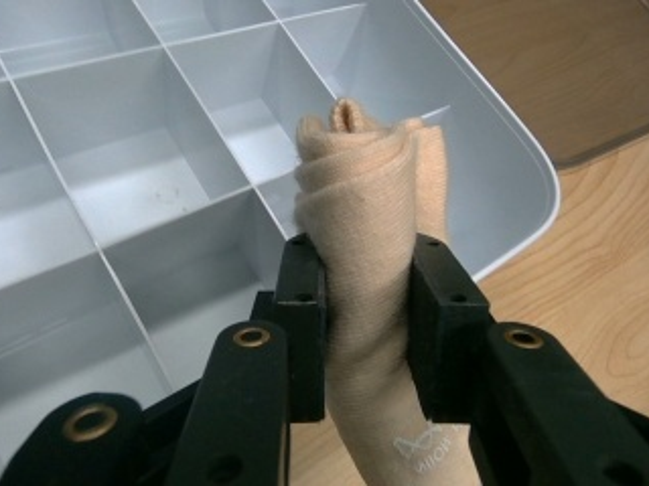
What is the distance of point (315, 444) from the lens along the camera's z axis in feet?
0.646

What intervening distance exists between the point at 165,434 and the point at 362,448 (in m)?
0.048

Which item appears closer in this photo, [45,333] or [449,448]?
[449,448]

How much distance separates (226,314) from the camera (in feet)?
0.673

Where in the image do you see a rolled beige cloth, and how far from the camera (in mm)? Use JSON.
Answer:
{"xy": [376, 203], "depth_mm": 81}

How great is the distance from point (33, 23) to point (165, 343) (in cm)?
19.0

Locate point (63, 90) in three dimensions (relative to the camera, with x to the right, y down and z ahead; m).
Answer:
(-0.108, -0.064, 0.180)

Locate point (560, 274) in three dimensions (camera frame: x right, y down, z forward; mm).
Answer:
(151, 20, 281)

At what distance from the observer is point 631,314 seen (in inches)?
11.20

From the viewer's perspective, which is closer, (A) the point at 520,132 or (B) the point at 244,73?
(A) the point at 520,132

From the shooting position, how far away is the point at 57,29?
0.788 ft

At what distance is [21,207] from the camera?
0.648 feet

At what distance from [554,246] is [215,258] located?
0.218m

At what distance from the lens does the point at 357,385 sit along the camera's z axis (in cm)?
9.0

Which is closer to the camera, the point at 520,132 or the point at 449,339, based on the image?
the point at 449,339

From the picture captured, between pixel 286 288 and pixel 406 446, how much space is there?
0.045 m

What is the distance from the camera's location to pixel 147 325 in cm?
19.3

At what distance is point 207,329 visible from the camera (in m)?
0.200
